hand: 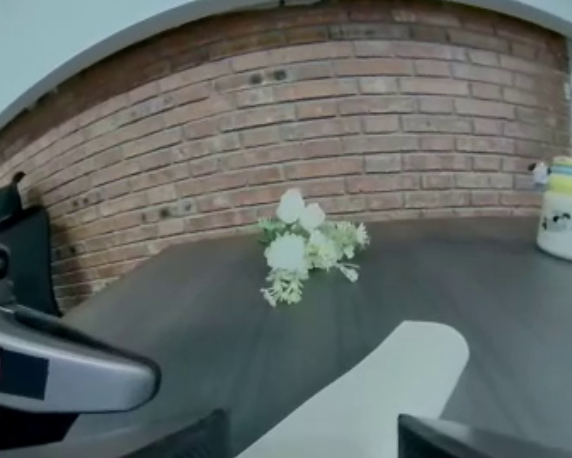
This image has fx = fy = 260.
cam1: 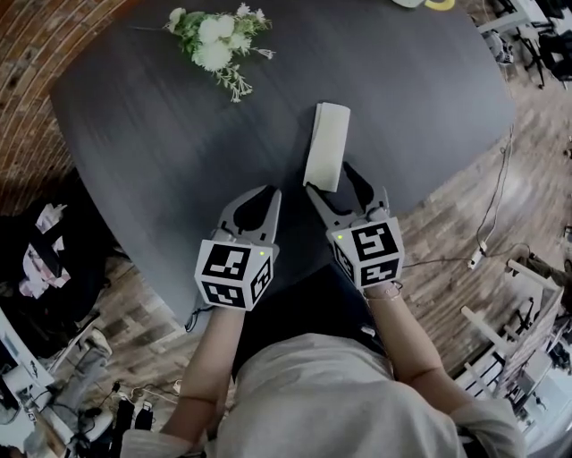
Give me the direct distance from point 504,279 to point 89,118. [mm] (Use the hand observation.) 1237
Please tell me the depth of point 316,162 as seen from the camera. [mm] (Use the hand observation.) 790
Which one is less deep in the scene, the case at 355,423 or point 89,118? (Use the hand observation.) case at 355,423
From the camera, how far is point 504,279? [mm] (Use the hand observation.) 267
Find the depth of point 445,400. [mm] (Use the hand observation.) 117
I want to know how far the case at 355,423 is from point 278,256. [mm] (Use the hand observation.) 281
